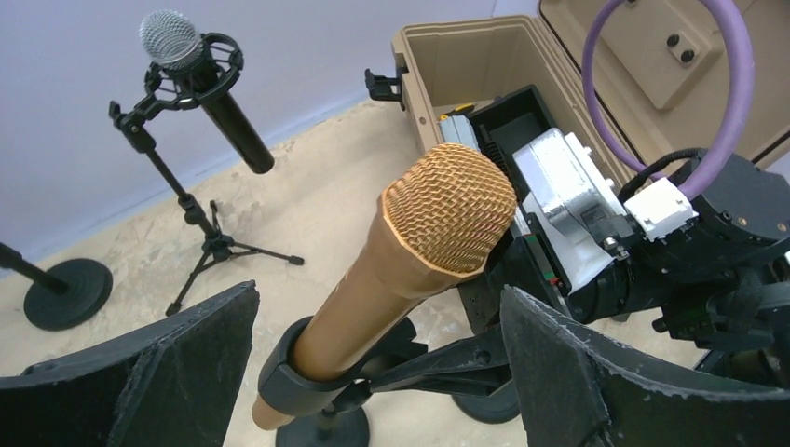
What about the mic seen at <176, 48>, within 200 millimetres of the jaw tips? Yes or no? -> No
